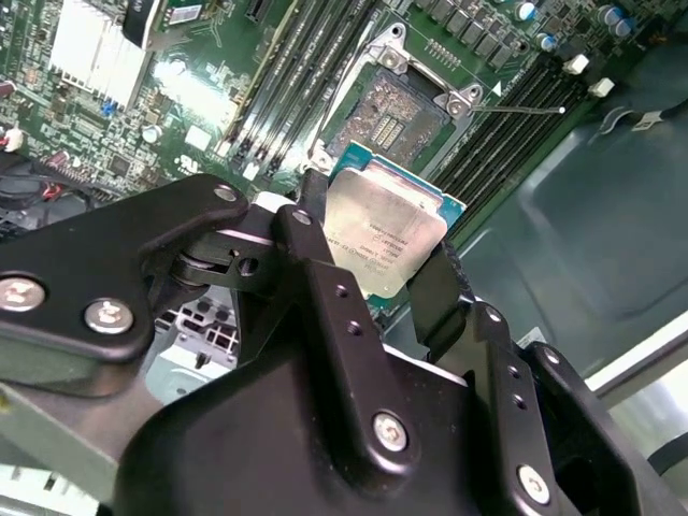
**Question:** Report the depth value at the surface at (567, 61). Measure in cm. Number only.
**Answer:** 21.9

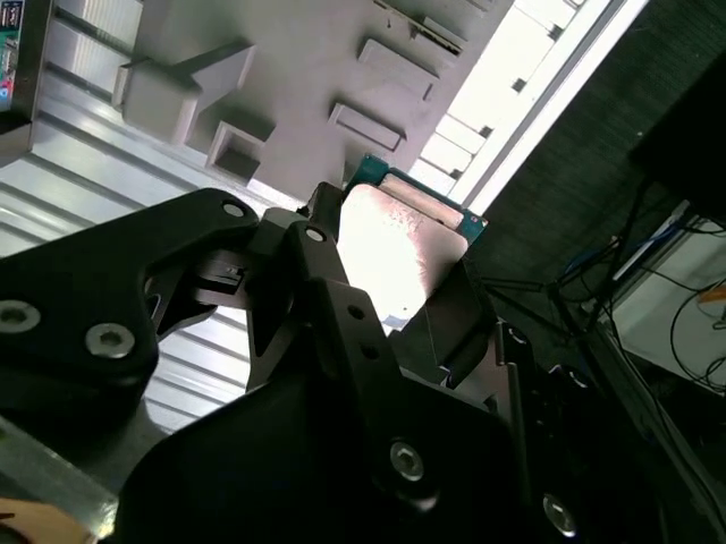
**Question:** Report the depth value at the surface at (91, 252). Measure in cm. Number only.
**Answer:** 7.7

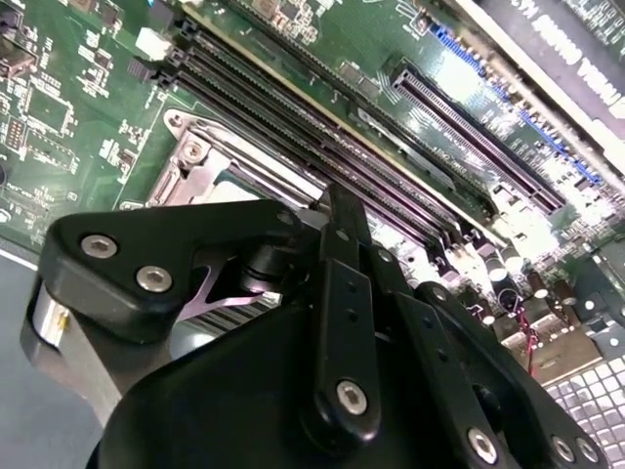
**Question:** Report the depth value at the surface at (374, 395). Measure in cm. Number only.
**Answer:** 6.7

